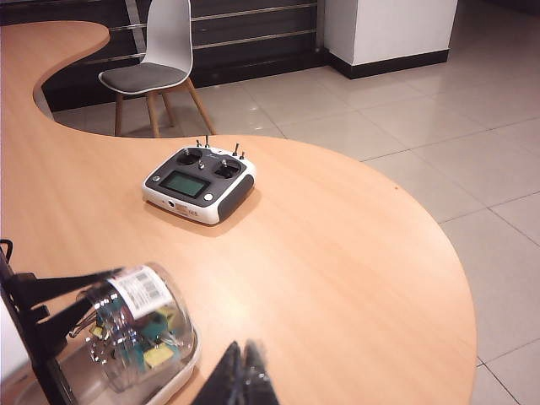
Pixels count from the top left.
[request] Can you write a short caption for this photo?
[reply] A remote controller on a curved wooden table
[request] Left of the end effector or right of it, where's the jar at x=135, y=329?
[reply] left
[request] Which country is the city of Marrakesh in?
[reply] Morocco
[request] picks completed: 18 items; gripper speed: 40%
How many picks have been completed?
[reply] 18 items
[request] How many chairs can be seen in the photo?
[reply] There is one chair.
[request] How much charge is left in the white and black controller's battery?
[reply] I can't tell from the photo how much charge its battery has left.
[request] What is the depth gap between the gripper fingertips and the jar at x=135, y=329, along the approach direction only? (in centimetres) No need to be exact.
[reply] 16
